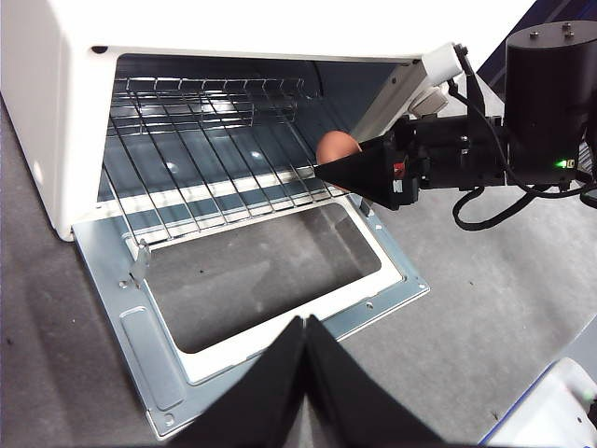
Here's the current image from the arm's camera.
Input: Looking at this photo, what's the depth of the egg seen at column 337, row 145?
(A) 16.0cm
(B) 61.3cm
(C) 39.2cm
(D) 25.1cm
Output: (C)
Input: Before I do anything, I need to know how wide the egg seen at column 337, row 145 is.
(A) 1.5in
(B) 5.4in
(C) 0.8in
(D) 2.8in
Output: (A)
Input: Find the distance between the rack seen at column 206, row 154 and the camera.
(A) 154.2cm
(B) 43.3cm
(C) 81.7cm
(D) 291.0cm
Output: (B)
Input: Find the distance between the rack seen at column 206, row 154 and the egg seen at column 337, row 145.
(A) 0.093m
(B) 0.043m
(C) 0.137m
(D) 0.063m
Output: (C)
